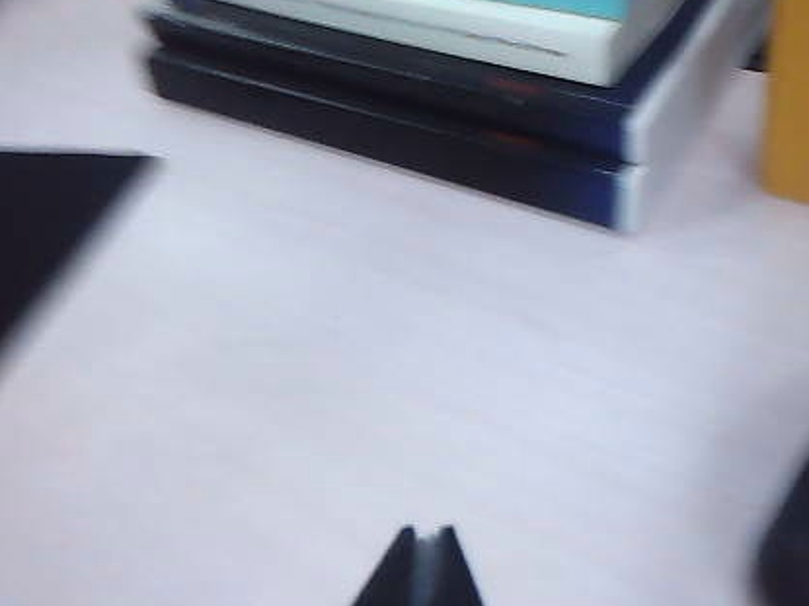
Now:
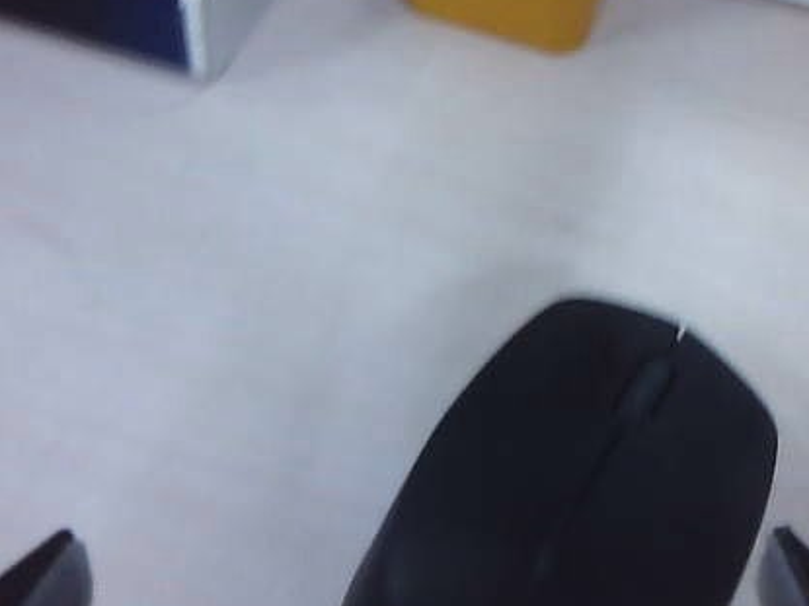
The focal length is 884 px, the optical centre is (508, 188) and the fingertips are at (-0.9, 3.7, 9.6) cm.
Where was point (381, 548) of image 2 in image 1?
[785, 521]
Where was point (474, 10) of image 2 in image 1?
out of view
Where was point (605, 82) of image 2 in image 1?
out of view
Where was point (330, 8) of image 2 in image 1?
[708, 190]
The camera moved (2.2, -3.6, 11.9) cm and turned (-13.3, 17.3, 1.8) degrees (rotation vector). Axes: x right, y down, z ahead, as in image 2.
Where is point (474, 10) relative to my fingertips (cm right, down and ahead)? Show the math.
Match in image 1: out of view, so can't triangulate
Depth ≈ 25.4 cm
Right of the camera = (x − centre x) × depth / focal length = (474 − 508) × 25.4 / 884 = -1.0 cm
Down from the camera = (y − centre y) × depth / focal length = (10 − 188) × 25.4 / 884 = -5.1 cm
Offset = (right, down, depth) − fingertips = (-1.0, -5.1, 25.4) − (-0.9, 3.7, 9.6) = (-0.1, -8.8, 15.8) cm
Between the fingers? no
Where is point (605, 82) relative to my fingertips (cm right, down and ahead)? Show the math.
Match in image 1: out of view, so can't triangulate
Depth ≈ 25.3 cm
Right of the camera = (x − centre x) × depth / focal length = (605 − 508) × 25.3 / 884 = 2.8 cm
Down from the camera = (y − centre y) × depth / focal length = (82 − 188) × 25.3 / 884 = -3.0 cm
Offset = (right, down, depth) − fingertips = (2.8, -3.0, 25.3) − (-0.9, 3.7, 9.6) = (3.7, -6.7, 15.7) cm
Between the fingers? no
